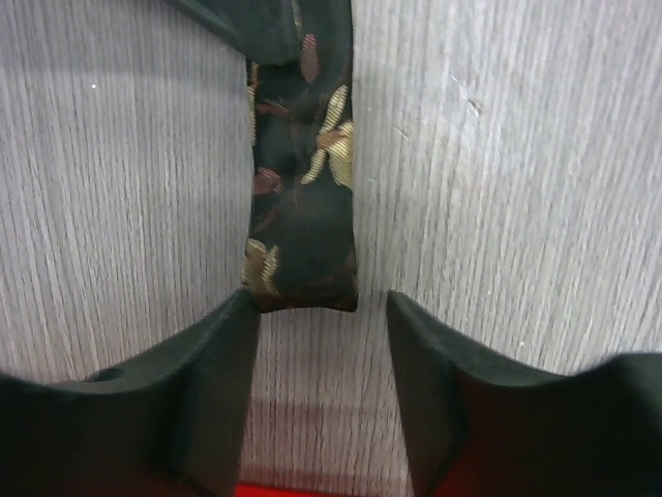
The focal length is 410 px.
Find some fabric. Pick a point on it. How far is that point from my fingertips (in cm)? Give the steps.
Where the fingertips would meet: pixel (322, 300), depth ≈ 14.9 cm
Fabric: pixel (300, 263), depth ≈ 11.7 cm
Forward = object depth - fingertip depth = 11.7 - 14.9 = -3.2 cm
Right of the fingertips ≈ -0.6 cm
Down from the fingertips ≈ -1.5 cm
Distance = √(forward² + right² + down²) = √((-3.2)² + (-0.6)² + (-1.5)²) = 3.6 cm
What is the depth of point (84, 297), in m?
0.166
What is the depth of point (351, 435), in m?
0.175
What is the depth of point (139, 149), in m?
0.149
